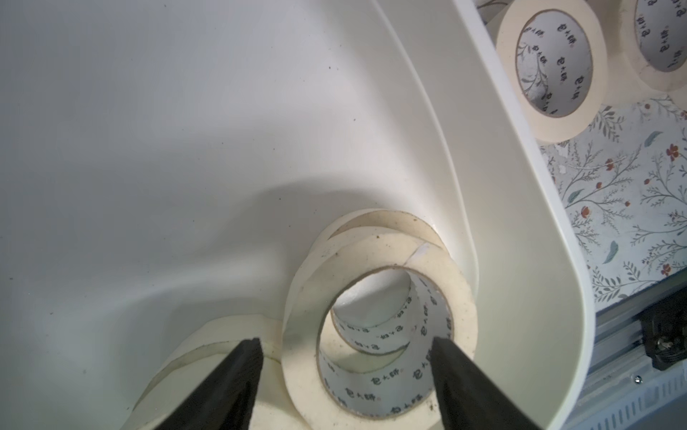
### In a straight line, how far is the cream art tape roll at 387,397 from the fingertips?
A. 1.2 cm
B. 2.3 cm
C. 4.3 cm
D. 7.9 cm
D

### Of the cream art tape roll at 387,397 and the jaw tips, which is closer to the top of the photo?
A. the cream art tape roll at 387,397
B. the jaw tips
B

